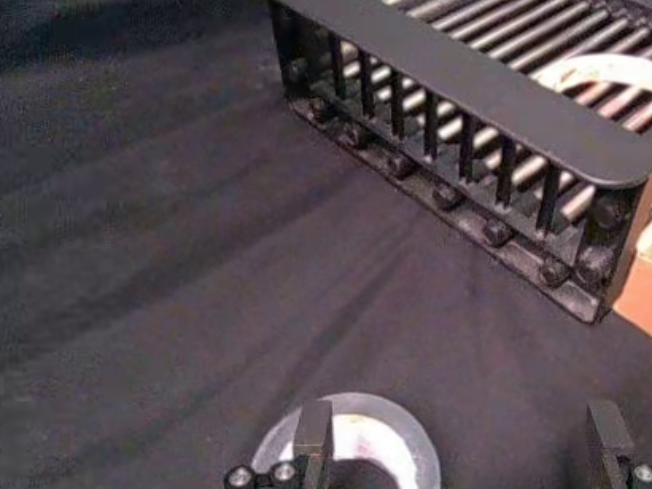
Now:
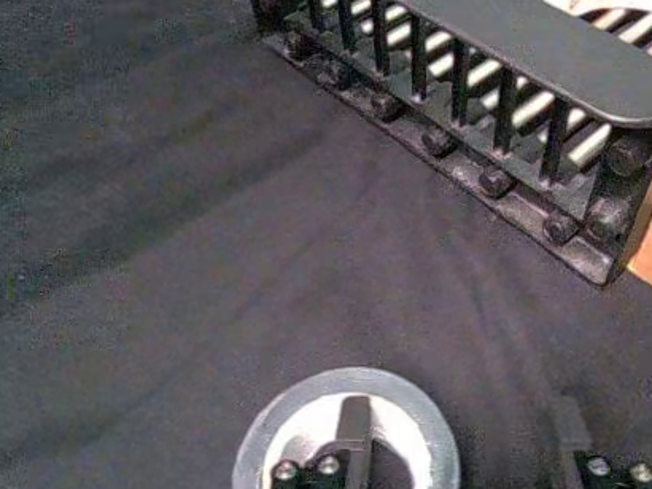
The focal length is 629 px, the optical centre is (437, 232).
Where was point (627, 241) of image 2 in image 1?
[611, 284]
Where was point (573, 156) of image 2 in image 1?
[564, 211]
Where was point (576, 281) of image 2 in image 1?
[568, 319]
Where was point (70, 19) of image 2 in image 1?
[116, 84]
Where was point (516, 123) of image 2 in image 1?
[515, 181]
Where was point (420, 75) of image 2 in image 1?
[432, 137]
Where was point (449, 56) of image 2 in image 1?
[457, 121]
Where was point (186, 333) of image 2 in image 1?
[223, 362]
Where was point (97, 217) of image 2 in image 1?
[143, 259]
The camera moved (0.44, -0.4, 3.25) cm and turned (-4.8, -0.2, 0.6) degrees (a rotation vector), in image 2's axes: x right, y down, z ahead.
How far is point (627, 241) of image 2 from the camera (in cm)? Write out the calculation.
Same point in image 1: (611, 284)
Lens distortion: small
Corrected for the turn = (611, 284) rotated by (4.8, 0.2, -0.6) degrees = (613, 229)
Shift in x = 613 - 627 = -14 px
Pixels from centre = 613 - 437 = 176 px
Depth = (focal length · move right - pixels from centre · move ahead) / shift = (629 · 0.44 - 176 · 3.25) / (-14) = (276.76 - 572) / (-14) = -295.24 / (-14) = 21.1 cm
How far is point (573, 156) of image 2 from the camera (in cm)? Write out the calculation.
Same point in image 1: (564, 211)
Lens distortion: small
Corrected for the turn = (564, 211) rotated by (4.8, 0.2, -0.6) degrees = (567, 157)
Shift in x = 567 - 573 = -6 px, too small to triangulate
Depth by eye ≈ 25.1 cm
